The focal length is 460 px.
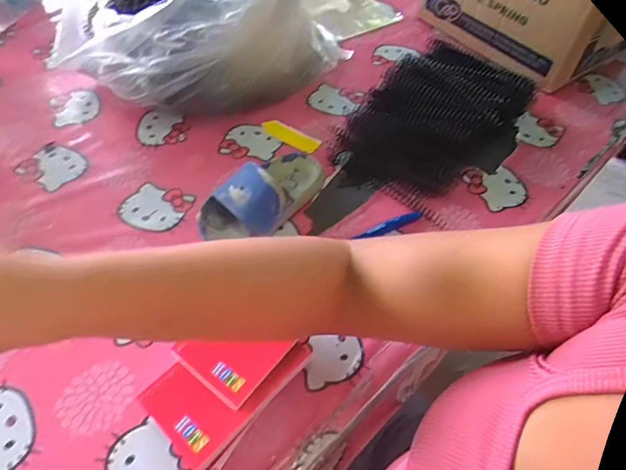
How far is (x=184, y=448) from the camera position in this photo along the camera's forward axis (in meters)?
0.360

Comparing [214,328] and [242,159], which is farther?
[242,159]

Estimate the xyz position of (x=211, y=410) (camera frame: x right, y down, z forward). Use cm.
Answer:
(-8.3, 14.4, 37.5)

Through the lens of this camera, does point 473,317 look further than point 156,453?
No

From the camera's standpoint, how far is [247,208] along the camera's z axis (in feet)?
1.662

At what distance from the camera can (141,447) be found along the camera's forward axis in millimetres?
395

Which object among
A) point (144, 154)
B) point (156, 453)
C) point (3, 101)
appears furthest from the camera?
point (3, 101)

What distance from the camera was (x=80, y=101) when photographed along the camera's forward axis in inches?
26.68

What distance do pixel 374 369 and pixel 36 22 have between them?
84.9 cm

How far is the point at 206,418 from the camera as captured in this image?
1.218 ft

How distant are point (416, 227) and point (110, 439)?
38.3 cm

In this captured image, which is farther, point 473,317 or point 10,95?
point 10,95

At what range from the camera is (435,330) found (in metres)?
0.289

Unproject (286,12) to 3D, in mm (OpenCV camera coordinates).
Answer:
(-39, -317, 654)

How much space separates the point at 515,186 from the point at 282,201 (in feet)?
1.003

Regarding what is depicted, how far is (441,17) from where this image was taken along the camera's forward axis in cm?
79.6

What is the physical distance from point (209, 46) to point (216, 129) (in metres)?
0.111

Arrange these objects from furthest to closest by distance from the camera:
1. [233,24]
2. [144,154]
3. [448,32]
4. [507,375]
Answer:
[448,32]
[144,154]
[233,24]
[507,375]

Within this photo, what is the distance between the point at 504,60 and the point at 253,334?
2.156ft

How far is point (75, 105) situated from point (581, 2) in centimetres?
73.0

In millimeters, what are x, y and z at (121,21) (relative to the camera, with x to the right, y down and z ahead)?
(-244, -272, 584)

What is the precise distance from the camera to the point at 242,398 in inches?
15.03

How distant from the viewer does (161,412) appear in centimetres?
37.2
